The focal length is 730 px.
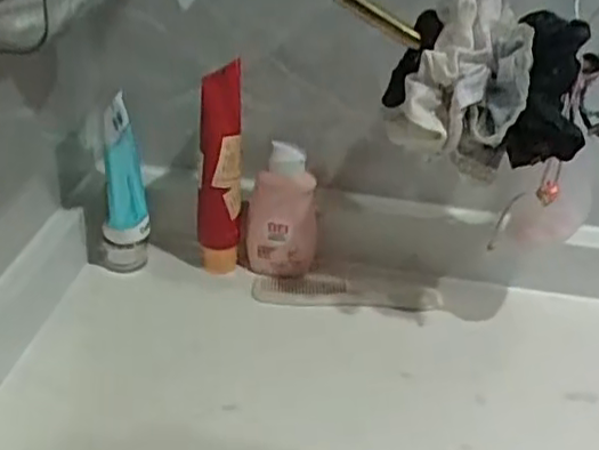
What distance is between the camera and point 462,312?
58.5cm

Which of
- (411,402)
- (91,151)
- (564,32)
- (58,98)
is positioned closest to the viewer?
(564,32)

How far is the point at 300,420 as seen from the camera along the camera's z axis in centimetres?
47.0

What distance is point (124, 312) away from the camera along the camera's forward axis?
540mm

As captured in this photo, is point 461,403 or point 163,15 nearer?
point 461,403

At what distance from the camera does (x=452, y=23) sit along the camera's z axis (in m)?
0.449

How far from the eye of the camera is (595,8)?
0.478 metres

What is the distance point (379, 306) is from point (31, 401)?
10.36 inches

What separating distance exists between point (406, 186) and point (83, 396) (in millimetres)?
308

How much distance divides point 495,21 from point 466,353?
0.239 metres

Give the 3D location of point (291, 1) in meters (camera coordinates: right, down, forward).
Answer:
(-0.006, -0.170, 0.562)

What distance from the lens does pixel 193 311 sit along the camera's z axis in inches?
21.78

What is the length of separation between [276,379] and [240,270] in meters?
0.129

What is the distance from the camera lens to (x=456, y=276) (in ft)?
2.005

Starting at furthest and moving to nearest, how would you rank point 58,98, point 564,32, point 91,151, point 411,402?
point 91,151 > point 58,98 > point 411,402 > point 564,32

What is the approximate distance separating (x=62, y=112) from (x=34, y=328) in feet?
0.552

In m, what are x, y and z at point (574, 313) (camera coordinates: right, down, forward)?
(0.226, 0.073, 0.600)

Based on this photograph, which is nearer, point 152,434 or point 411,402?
point 152,434

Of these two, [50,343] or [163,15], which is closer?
[50,343]

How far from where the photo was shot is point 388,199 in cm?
62.1

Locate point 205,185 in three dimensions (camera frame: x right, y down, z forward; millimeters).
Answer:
(-72, -30, 564)

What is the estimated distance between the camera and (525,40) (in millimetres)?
430

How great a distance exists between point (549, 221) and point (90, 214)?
365 millimetres
